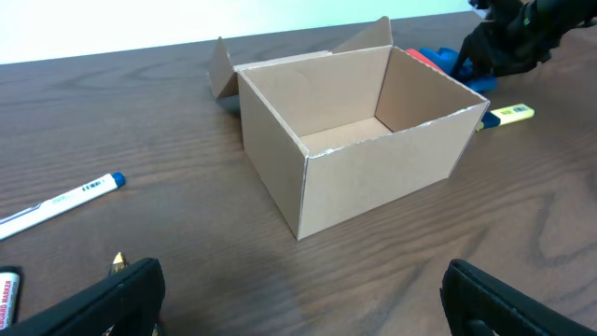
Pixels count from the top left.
To place the marker located at (57,205) at the cardboard box located at (359,119), the robot would have to move it horizontally to the right in the image.
Relative to the marker located at (57,205), the yellow highlighter located at (505,116) in camera depth is farther.
The yellow highlighter located at (505,116) is out of line with the gripper, and to fix that it must be moved in the image to the left.
the marker located at (57,205) is the destination; in depth from the camera, the cardboard box located at (359,119) goes closer
